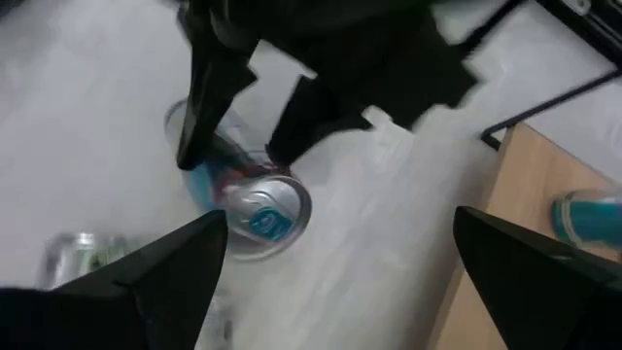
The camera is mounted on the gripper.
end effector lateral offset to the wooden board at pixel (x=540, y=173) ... right 20.4 centimetres
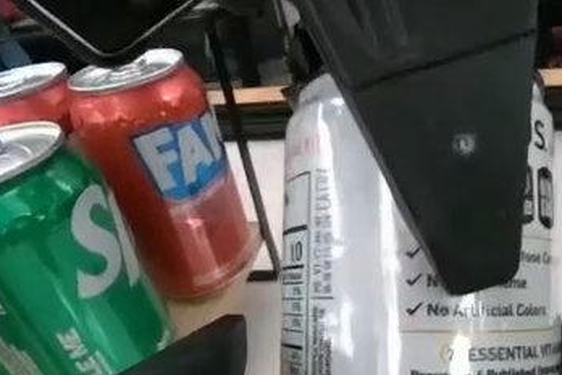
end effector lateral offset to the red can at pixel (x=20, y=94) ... left 16.7 centimetres
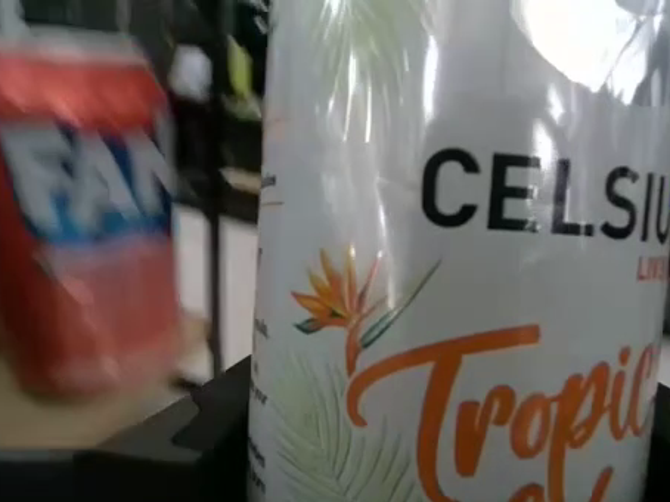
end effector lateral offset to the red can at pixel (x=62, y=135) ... left 9.7 centimetres
